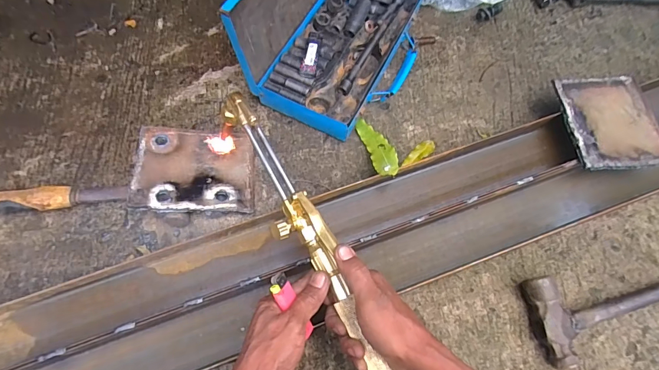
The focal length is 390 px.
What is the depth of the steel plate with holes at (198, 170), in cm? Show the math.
Endpoints: (133, 170), (252, 170)
Real size ≈ 16.5 cm
Size in pixels = 252 - 133 = 119 px
Depth = focal length · real size / size in pixels = 390 · 16.5 / 119 = 54.1 cm
